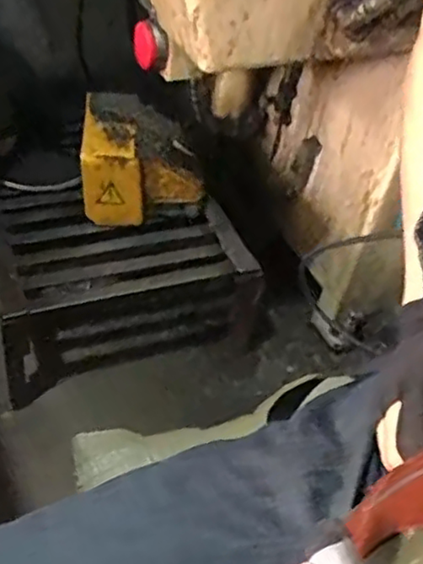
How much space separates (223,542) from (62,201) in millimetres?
988

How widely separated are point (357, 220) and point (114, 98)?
0.511m

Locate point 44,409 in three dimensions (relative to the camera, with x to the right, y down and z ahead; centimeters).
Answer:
(-32.2, 24.6, 122.6)

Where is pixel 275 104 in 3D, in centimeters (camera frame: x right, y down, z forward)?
(12.2, -34.4, 133.6)

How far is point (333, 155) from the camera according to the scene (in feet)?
4.142

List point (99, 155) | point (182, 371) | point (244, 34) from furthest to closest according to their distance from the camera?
point (182, 371), point (99, 155), point (244, 34)

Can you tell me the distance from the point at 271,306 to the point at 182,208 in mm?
314

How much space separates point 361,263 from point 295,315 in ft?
0.675

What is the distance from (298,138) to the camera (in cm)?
132.6

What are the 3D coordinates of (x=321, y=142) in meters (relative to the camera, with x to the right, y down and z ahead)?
(0.203, -0.258, 1.287)

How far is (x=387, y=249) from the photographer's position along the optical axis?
49.75 inches

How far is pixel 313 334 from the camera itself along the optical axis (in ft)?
4.689

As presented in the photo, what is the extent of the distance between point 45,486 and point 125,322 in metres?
0.364

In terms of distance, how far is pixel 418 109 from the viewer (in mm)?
478

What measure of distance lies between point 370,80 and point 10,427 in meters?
0.871

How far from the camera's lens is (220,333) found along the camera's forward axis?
1.386m

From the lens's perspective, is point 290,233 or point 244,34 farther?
point 290,233

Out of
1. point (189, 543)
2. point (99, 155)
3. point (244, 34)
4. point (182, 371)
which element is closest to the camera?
point (189, 543)

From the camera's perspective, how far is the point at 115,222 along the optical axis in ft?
3.915

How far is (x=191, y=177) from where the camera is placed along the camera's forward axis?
3.997ft

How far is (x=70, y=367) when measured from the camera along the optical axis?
1.279 meters

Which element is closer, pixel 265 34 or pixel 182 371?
pixel 265 34

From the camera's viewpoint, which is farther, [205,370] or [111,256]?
[205,370]
